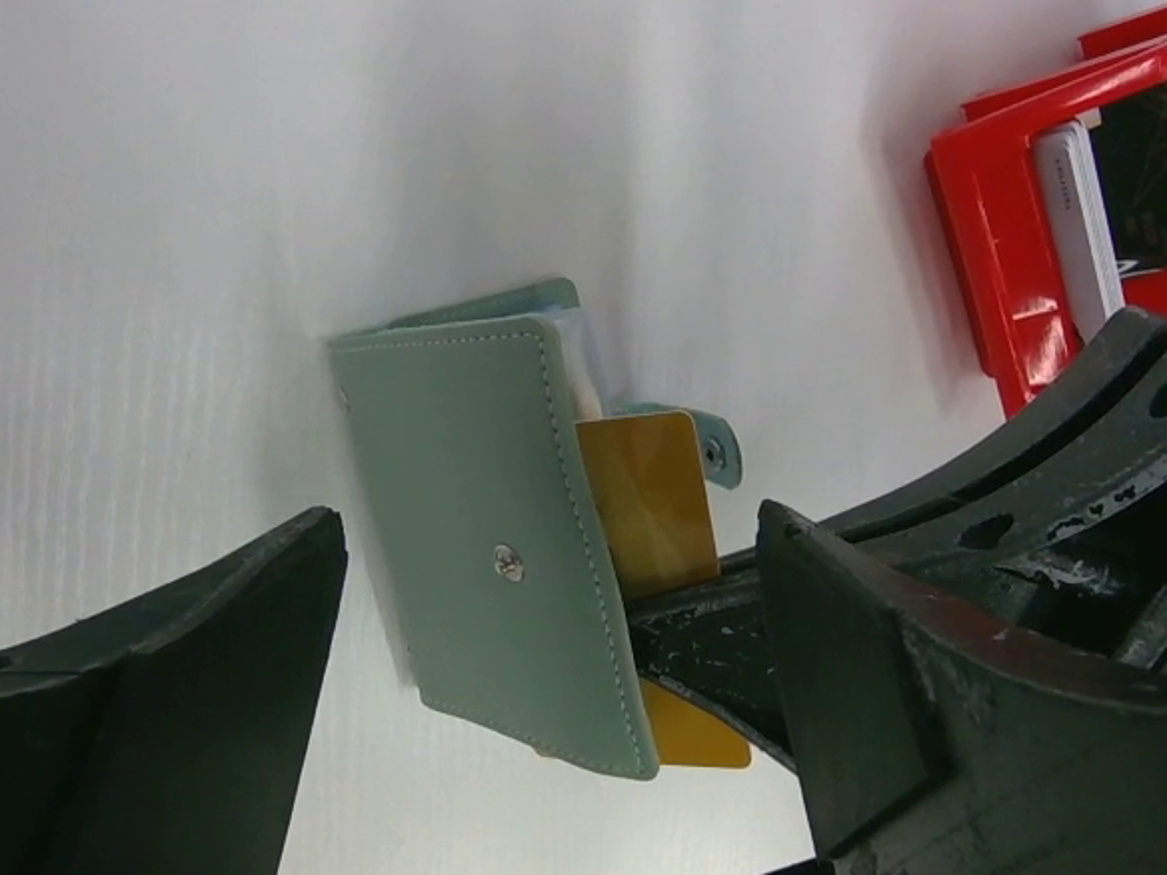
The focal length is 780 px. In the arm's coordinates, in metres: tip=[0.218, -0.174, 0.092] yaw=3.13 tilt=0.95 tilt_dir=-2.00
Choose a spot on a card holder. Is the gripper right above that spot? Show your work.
Card holder: at (458, 402)
Where the gripper would land: (493, 509)
Error right in the picture ≈ -0.005 m
Error up in the picture ≈ 0.024 m
Picture right, in the arm's axes = (cos(yaw), sin(yaw)) = (cos(3.13), sin(3.13)) = (-1.000, 0.012)
Picture up, in the arm's axes = (-sin(yaw), cos(yaw)) = (-0.012, -1.000)
Move = error right × picture right + error up × picture up = -0.005 × (-1.000, 0.012) + 0.024 × (-0.012, -1.000) = (0.005, -0.024) m
New position = tip + move = (0.218, -0.174) + (0.005, -0.024) = (0.223, -0.198) m
Length of the move = √(0.005² + (-0.024)²) = 0.025 m
Lined up (within 0.02 m)? 0.025 ≥ 0.02, so no
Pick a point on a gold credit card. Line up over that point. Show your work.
Gold credit card: at (640, 458)
Where the gripper would land: (493, 509)
Error right in the picture ≈ 0.020 m
Error up in the picture ≈ 0.012 m
Picture right, in the arm's axes = (cos(yaw), sin(yaw)) = (cos(3.13), sin(3.13)) = (-1.000, 0.012)
Picture up, in the arm's axes = (-sin(yaw), cos(yaw)) = (-0.012, -1.000)
Move = error right × picture right + error up × picture up = 0.020 × (-1.000, 0.012) + 0.012 × (-0.012, -1.000) = (-0.020, -0.012) m
New position = tip + move = (0.218, -0.174) + (-0.020, -0.012) = (0.198, -0.186) m
Length of the move = √((-0.020)² + (-0.012)²) = 0.023 m
Already lined up (within 0.02 m)? 0.023 ≥ 0.02, so no
